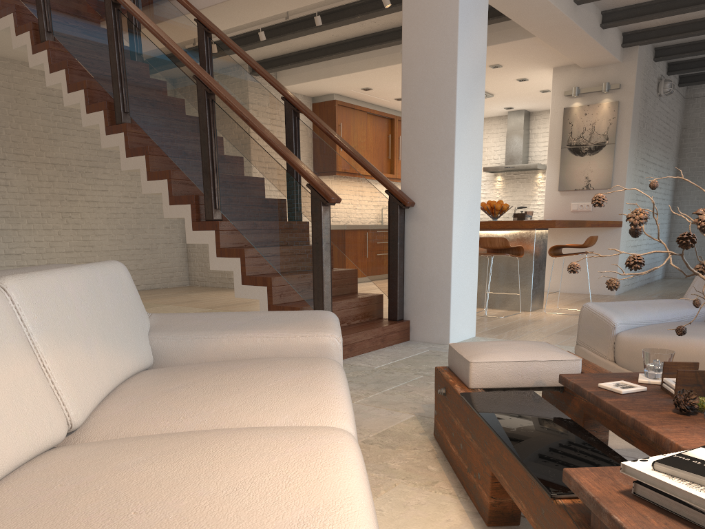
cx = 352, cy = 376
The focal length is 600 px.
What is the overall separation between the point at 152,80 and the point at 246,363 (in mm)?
3541

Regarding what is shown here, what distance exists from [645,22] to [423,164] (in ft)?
14.0

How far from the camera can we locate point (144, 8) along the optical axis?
18.6ft

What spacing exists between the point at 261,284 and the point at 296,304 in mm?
271

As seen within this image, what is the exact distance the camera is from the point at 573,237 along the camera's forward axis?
784cm

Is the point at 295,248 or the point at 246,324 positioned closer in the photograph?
the point at 246,324

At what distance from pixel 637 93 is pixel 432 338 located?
4.93 m

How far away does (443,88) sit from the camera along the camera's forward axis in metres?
4.15

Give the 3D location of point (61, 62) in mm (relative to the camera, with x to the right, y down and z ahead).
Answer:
(-2446, -2640, 5047)

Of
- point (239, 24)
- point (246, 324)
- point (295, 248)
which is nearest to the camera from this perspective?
point (246, 324)

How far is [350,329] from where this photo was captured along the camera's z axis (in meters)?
4.27

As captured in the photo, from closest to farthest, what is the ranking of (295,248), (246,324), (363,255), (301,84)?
(246,324) < (295,248) < (363,255) < (301,84)

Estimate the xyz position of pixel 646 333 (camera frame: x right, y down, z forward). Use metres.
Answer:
(1.21, -0.18, 2.48)

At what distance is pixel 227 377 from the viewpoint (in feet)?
5.73

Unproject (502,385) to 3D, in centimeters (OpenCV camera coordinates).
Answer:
(53, 3, 211)

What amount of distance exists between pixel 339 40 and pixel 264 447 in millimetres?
7260

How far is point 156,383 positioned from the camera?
176cm

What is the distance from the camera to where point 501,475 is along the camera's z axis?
5.27 ft

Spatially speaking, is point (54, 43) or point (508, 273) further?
point (508, 273)

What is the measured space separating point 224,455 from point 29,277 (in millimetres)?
748

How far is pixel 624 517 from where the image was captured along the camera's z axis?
99 centimetres

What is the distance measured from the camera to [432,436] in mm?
2531

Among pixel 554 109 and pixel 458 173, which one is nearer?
pixel 458 173
